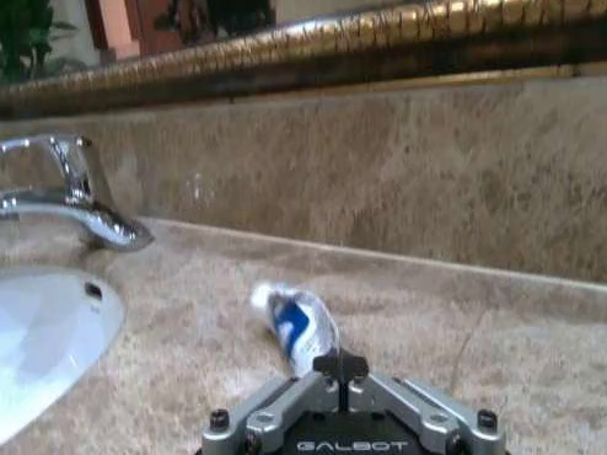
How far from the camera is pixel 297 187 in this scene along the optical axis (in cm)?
45.6

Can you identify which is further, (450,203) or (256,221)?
(256,221)

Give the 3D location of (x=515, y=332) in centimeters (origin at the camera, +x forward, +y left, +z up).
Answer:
(28.4, -15.5, -5.7)

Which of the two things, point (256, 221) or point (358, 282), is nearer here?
point (358, 282)

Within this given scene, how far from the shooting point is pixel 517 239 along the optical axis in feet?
1.10

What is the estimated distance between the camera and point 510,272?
0.34 metres

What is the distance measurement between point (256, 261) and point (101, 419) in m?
0.20

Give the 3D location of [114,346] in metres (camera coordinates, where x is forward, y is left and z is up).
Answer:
(0.357, 0.166, -0.079)

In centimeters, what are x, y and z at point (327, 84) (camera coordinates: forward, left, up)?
(40.4, -2.4, 10.8)

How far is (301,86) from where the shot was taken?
42.2cm

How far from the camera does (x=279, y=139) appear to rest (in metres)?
0.46

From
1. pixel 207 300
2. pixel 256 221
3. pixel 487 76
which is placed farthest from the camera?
pixel 256 221

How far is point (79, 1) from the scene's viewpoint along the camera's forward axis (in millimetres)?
1479

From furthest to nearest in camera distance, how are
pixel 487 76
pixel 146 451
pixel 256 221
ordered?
pixel 256 221 > pixel 487 76 > pixel 146 451

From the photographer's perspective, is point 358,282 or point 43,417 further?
point 358,282

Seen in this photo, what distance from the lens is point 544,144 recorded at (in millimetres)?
308

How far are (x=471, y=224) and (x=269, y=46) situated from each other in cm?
23.9

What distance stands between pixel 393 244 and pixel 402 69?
0.419ft

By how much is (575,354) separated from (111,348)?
1.195ft

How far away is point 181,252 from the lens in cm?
51.0

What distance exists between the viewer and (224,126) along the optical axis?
498 mm

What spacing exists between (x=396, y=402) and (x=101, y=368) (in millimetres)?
272

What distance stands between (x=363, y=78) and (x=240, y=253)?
206 millimetres
